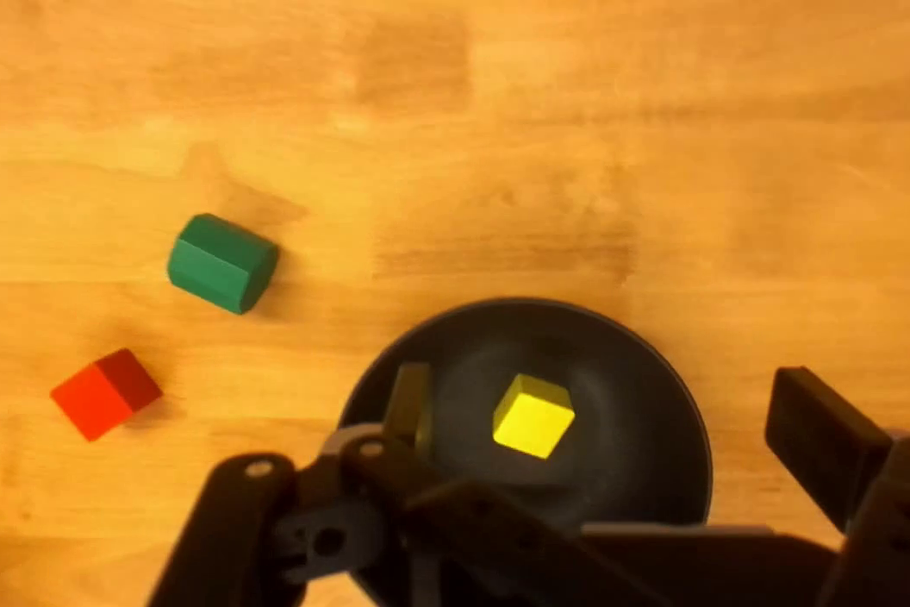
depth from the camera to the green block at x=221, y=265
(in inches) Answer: ~12 in
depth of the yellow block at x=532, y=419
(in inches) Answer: ~12 in
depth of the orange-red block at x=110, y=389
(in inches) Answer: ~13 in
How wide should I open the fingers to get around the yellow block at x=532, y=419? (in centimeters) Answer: ~4 cm
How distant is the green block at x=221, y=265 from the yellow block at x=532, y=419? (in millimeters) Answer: ~166 mm
